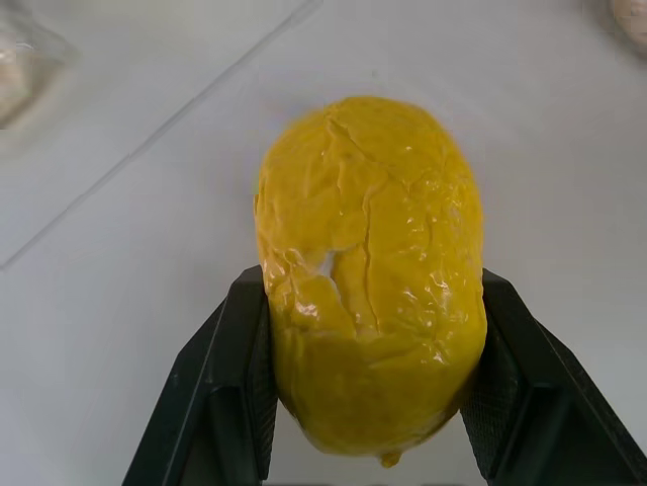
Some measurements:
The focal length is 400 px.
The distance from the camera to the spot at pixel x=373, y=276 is 6 centimeters.
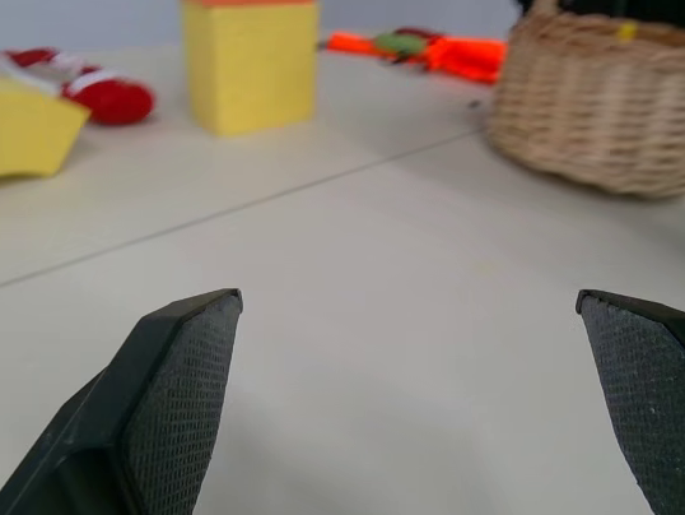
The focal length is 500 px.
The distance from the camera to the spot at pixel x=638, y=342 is 8 centimeters.
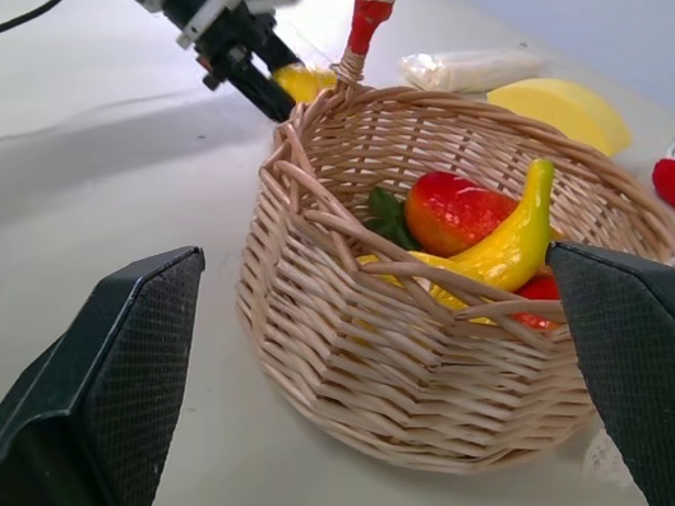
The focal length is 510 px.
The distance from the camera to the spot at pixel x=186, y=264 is 9 centimeters.
